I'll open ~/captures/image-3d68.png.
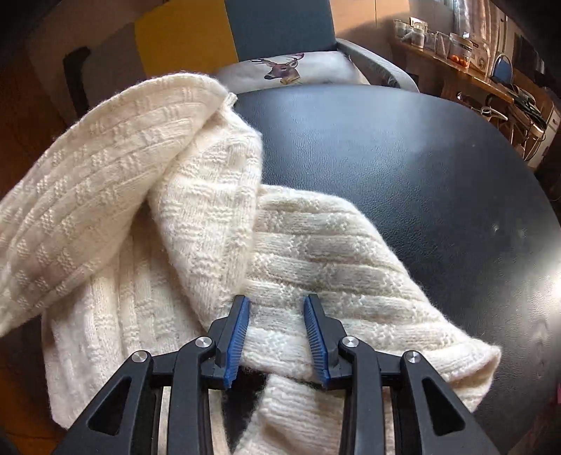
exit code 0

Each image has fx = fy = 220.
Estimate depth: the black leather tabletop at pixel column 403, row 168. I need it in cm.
17.1
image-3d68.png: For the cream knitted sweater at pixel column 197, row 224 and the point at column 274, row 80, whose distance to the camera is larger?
point at column 274, row 80
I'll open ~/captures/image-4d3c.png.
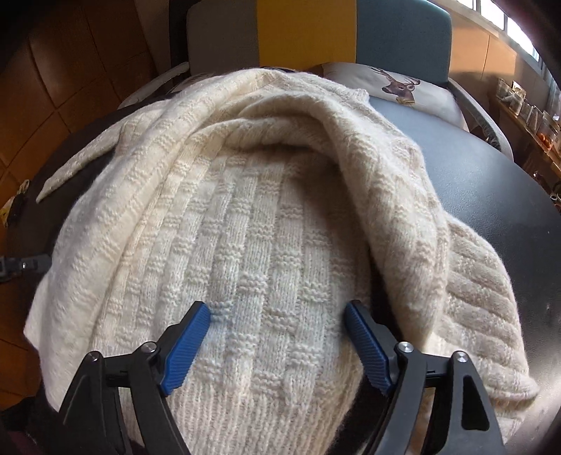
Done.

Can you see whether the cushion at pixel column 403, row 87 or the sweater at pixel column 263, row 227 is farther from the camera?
cushion
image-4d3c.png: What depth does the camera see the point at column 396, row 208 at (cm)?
10.5
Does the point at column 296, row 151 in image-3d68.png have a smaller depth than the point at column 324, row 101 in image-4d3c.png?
No.
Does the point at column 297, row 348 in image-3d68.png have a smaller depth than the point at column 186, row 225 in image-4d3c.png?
Yes.
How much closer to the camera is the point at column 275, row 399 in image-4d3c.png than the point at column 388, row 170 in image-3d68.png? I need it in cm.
8.6
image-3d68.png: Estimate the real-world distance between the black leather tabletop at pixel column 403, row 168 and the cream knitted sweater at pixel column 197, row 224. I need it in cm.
18.6
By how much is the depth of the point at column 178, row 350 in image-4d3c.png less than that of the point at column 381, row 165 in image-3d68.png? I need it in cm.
10.2
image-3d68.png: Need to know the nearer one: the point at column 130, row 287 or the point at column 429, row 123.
point at column 130, row 287
